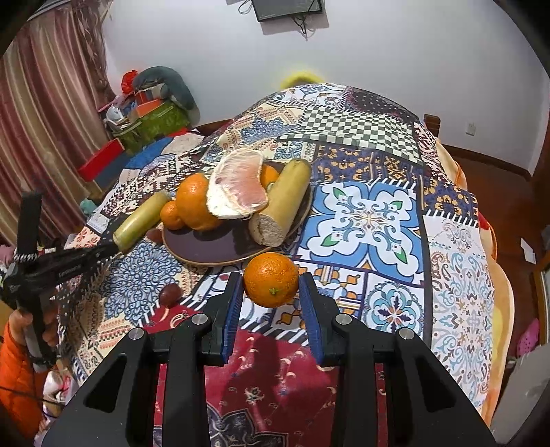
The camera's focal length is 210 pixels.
[request] Compute the norm of the vector from the cut yellow-green stalk @ (285, 203) to the spot at pixel (175, 81). In mm, please. Format: JSON
[reply] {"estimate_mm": 1682}
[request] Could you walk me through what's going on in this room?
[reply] A bed with a patchwork-style patterned cover stands against a pale wall, and a dark bowl of orange fruit and other food-like items sits on it. Dark gripper fingers in the foreground are at a round orange fruit, while another black gripper reaches in from the left near a yellow-green item. Striped curtains and a pile of colourful things fill the far left corner.
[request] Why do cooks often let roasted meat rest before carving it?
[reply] Resting helps the meat hold on to its juices, so less runs out when it is cut.
[request] The cut yellow-green stalk @ (285, 203) vs the spot at pixel (175, 81): is the first one farther from the camera? Format: JSON
[reply] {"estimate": false}
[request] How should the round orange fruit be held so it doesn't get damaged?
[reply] Grip it gently around its middle from both sides, using just enough force to keep it from slipping.
